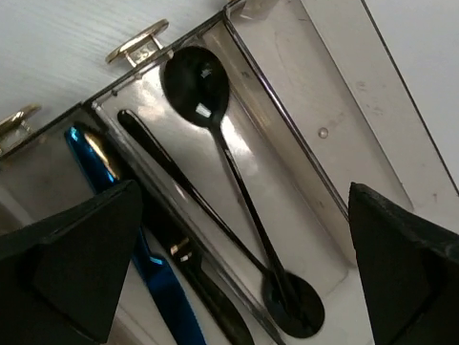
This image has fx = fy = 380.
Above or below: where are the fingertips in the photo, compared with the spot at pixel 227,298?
Above
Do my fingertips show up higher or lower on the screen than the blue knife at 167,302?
Higher
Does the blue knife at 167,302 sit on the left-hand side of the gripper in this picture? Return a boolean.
True
